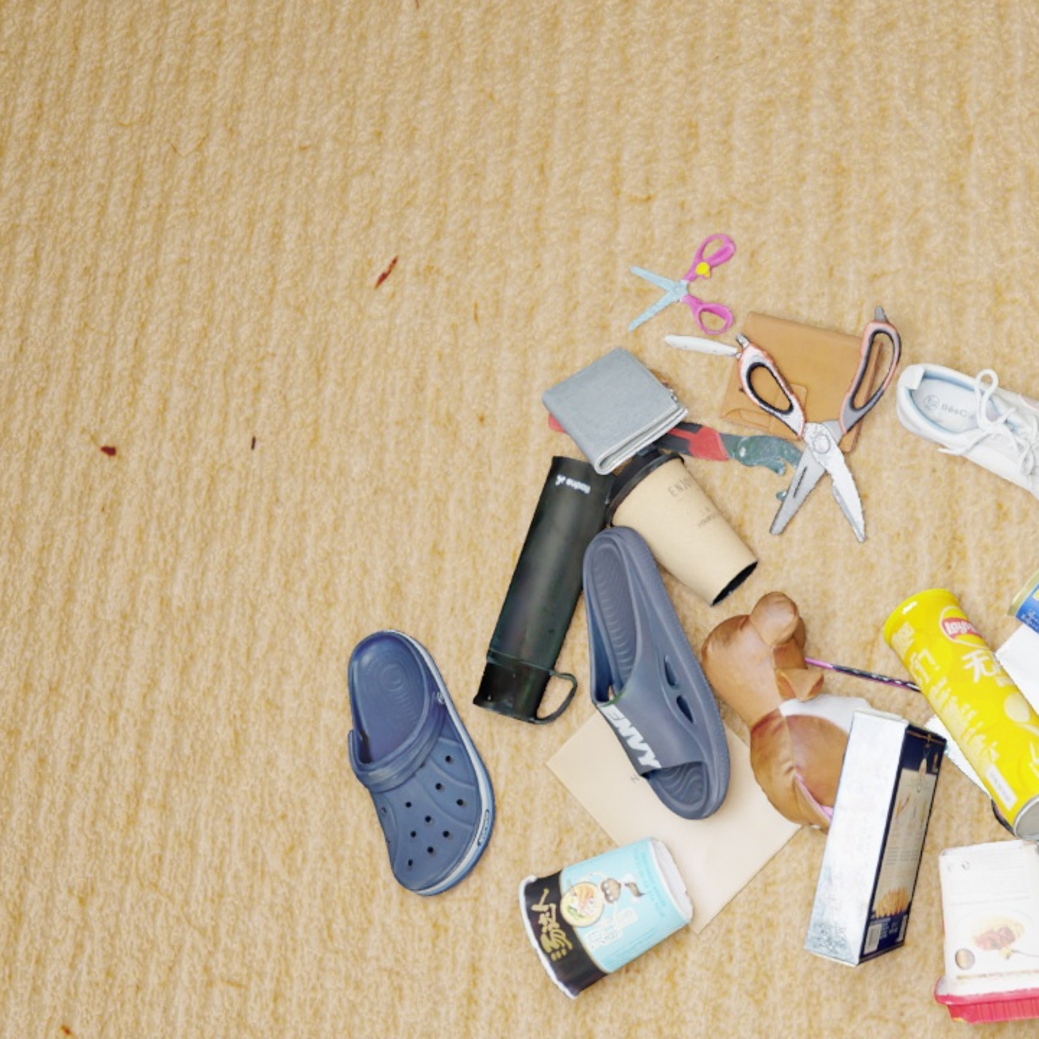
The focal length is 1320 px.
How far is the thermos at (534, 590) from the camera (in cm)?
123.0
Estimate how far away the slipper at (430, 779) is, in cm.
121.3
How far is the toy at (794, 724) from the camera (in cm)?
110.4
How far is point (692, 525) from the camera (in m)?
1.15
